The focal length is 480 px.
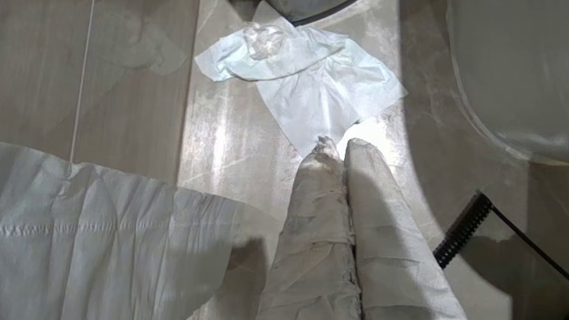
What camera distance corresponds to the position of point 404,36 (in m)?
0.668

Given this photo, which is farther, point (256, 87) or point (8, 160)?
point (256, 87)

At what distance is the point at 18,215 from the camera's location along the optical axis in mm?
145

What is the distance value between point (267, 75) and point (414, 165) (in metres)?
0.233

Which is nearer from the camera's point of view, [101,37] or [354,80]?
[101,37]

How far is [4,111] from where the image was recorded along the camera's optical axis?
0.297 metres

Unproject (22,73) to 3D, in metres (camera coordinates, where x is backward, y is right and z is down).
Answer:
(-0.309, -0.167, -0.055)

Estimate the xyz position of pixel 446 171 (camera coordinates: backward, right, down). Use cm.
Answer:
(-64.3, 22.2, 1.6)

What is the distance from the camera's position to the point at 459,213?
63.5 centimetres

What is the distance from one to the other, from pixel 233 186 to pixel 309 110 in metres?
0.143

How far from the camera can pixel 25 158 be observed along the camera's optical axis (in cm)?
14.4

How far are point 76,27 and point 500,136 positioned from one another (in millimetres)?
528

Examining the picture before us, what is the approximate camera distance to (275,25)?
2.098 feet

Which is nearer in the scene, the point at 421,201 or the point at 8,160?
the point at 8,160

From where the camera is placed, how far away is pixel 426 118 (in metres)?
0.653

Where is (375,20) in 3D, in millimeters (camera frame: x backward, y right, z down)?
(-671, 127, -194)

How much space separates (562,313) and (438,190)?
0.759 feet

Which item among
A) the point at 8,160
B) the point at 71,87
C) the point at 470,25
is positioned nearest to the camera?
the point at 8,160

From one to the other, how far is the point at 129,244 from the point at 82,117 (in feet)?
0.594

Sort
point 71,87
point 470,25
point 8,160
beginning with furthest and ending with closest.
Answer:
1. point 470,25
2. point 71,87
3. point 8,160

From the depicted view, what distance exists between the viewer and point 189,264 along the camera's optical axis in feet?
1.190

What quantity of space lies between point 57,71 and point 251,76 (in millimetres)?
334

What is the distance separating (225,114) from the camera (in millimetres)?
651
